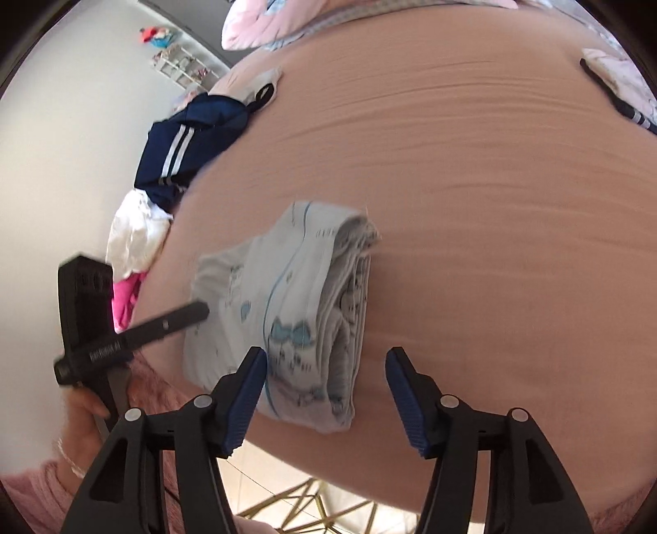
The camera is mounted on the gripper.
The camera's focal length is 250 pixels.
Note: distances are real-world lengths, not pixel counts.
Operator: Say how far point (205, 485) is from point (157, 107).
Robot: Approximately 2402 mm.
Operator: What's the camera depth reading for point (468, 470)?
Robot: Point (468, 470) sits about 43 mm away.
Operator: What's the distance from my viewpoint to point (403, 370)?
Robot: Point (403, 370) sits about 86 mm away.
